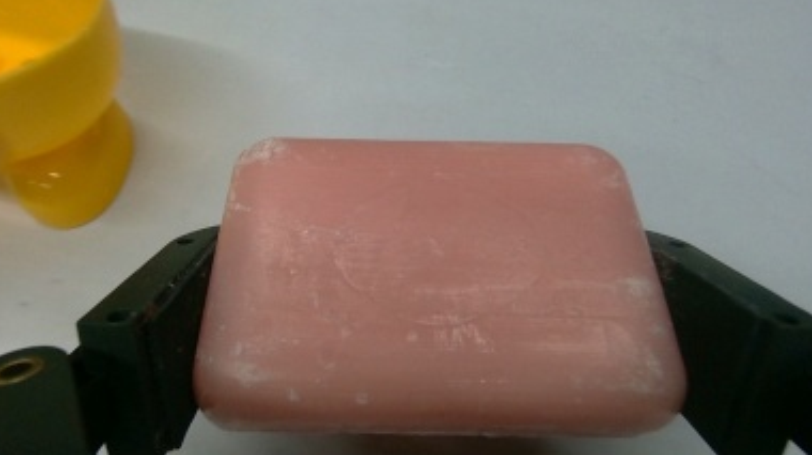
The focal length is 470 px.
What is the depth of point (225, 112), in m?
0.159
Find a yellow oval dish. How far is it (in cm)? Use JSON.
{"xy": [30, 124], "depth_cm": 10.2}
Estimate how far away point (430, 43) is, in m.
0.173
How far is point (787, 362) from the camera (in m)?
0.061
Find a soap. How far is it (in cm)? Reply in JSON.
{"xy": [436, 300], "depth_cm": 7.0}
